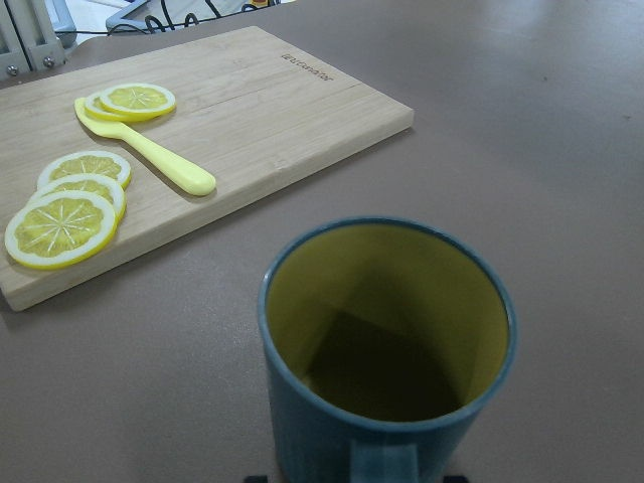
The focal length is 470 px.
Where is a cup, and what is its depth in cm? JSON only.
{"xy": [387, 326], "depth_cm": 21.0}
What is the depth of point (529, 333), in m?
0.262
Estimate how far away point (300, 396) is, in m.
0.129
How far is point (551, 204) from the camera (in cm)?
34.8
